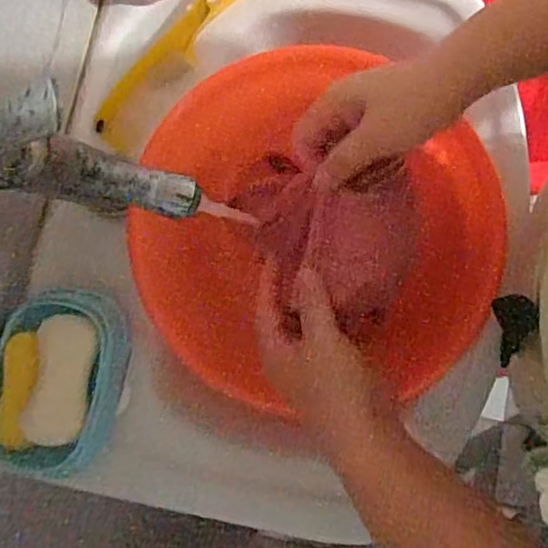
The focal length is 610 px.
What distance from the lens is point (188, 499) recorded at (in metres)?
0.524

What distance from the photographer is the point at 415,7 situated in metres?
0.487

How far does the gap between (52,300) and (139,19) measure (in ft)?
0.810

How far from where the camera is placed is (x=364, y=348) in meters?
0.433

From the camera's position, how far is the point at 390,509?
37.9 centimetres

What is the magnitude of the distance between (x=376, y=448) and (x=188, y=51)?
1.168 feet

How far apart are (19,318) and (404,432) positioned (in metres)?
0.300

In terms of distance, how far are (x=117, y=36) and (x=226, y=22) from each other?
0.097 metres

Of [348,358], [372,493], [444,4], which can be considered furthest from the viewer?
[444,4]

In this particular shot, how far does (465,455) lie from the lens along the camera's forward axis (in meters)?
0.386

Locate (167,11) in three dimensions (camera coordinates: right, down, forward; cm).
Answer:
(-9.5, -23.5, 52.3)

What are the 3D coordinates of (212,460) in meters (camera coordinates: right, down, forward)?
(-0.045, 0.141, 0.526)

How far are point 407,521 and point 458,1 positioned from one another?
1.295 ft

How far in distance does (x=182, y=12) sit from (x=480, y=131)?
0.931 feet

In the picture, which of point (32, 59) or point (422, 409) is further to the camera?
point (32, 59)

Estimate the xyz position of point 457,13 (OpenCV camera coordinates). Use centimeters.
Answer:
(15.7, -22.5, 48.0)

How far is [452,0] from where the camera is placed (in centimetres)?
47.8

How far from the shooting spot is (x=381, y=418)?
409 millimetres

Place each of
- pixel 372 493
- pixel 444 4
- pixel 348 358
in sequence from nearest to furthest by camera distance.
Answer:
pixel 372 493, pixel 348 358, pixel 444 4

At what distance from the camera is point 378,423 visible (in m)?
0.407

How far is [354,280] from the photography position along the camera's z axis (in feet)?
1.486

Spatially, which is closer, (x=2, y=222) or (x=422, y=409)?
(x=422, y=409)
